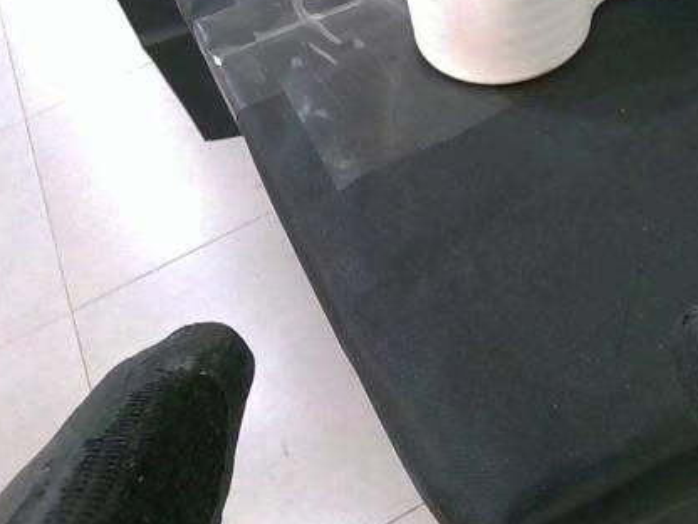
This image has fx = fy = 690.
Let me know the depth of the spot at (257,61). In inches, please. The depth is 10.8 inches.
How far back from the lens is the spot at (385,393)? In inches, please. Its depth is about 7.4 inches.
So is the spot at (153,257) further from the camera than 110 inches, would you say? Reply YES or NO. NO
Which would the camera see as farther away: the spot at (648,324) or the spot at (526,46)? My answer is the spot at (526,46).
Report the depth value at the spot at (254,116). In inches, please. Looks like 10.1 inches.
